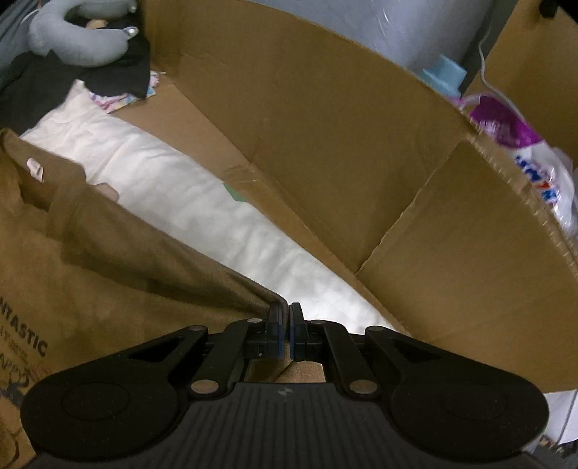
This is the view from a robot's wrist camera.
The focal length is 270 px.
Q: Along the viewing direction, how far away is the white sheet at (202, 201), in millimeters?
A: ~294mm
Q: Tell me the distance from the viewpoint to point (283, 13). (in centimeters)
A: ~21.0cm
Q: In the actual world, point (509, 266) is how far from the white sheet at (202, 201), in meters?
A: ~0.297m
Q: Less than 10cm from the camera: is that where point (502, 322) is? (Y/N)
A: N
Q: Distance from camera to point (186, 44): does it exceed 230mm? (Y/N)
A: Y
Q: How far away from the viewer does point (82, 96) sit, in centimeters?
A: ~31.6cm
